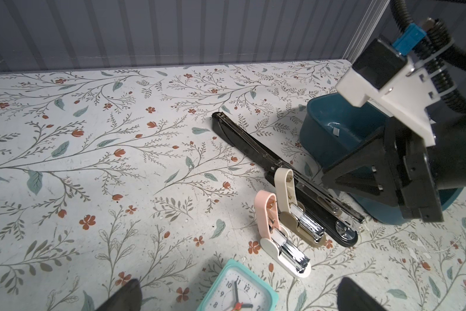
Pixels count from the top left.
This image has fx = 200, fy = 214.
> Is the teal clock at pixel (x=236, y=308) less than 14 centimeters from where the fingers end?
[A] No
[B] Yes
B
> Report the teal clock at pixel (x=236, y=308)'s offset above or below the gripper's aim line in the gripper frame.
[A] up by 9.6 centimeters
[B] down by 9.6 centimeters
B
